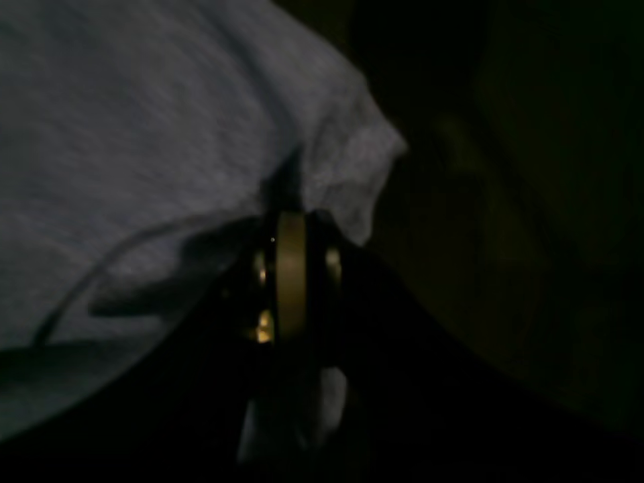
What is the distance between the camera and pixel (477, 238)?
5.1 inches.
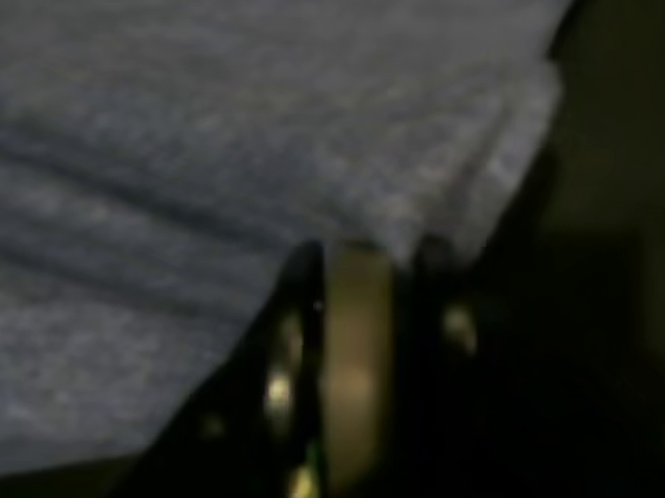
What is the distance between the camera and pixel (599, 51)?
10.2 inches.
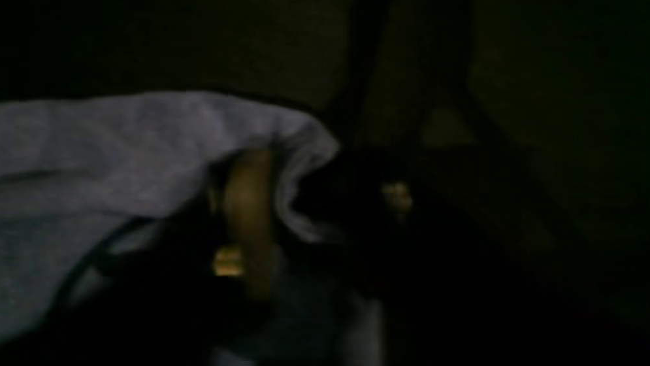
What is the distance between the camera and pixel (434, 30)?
4.4 inches.
